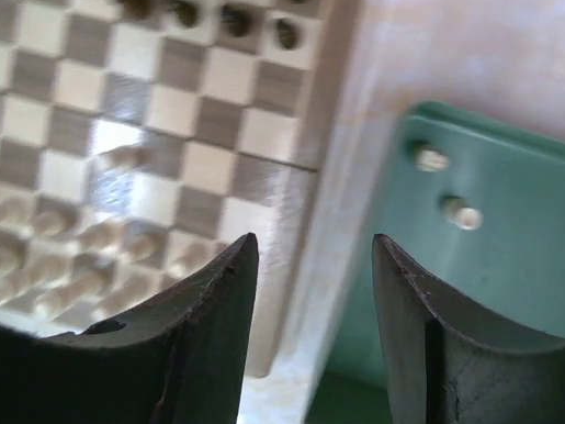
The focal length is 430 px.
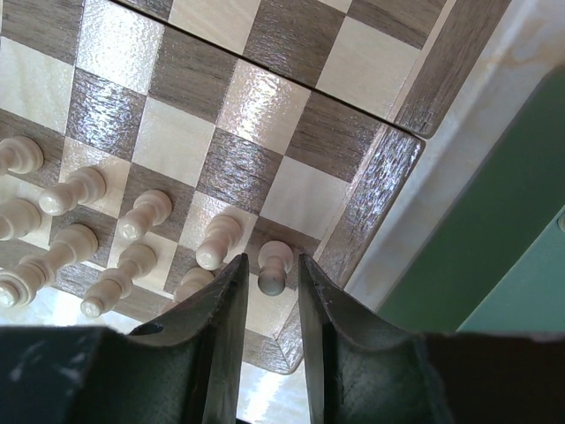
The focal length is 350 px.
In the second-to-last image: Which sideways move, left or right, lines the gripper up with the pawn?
left
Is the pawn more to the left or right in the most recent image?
left
